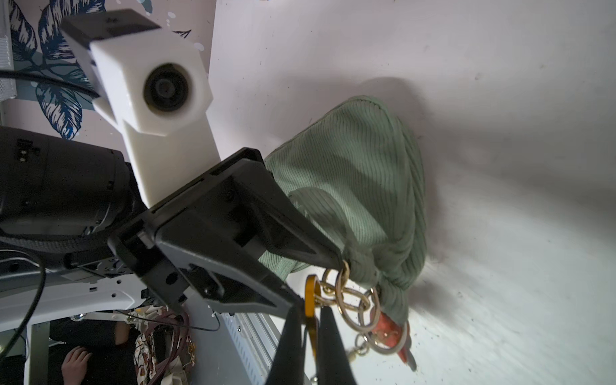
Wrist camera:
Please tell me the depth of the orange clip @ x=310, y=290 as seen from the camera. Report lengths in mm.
95 mm

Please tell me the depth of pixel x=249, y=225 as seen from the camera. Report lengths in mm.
150 mm

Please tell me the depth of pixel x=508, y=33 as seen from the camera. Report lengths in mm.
134 mm

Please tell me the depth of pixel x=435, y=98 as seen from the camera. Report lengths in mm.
164 mm

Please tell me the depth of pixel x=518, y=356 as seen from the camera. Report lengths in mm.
134 mm

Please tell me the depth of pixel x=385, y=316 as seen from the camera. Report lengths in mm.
129 mm

